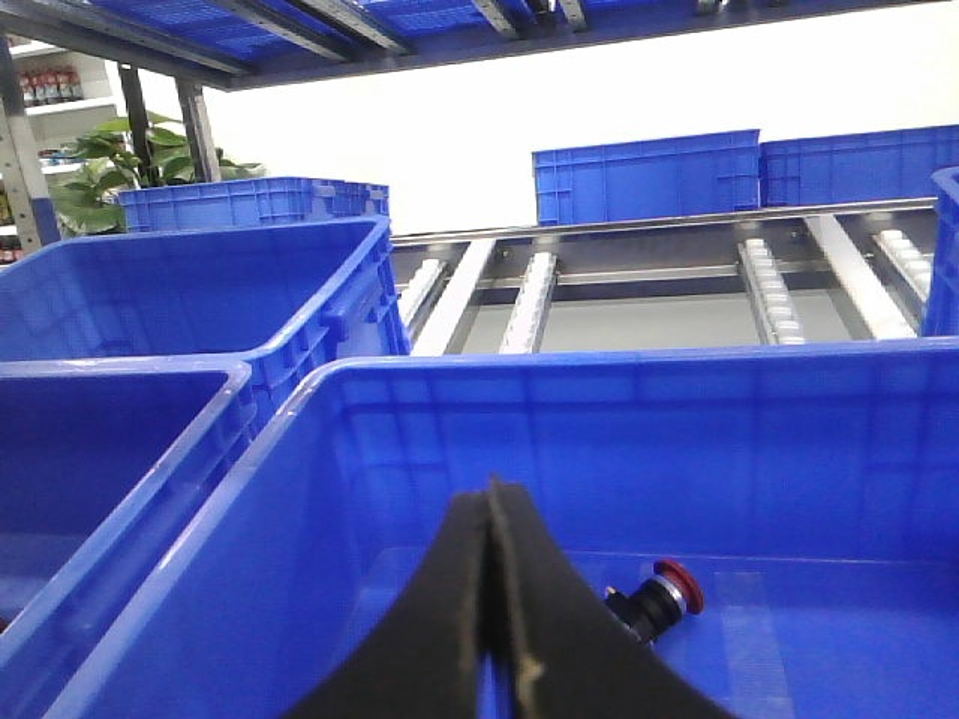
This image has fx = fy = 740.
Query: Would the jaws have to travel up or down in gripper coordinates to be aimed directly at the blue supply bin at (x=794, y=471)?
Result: It's down.
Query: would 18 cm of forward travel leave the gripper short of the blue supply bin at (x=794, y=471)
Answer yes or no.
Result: Yes.
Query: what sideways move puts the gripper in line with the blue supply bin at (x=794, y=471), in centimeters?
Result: That's 19.6 cm right.
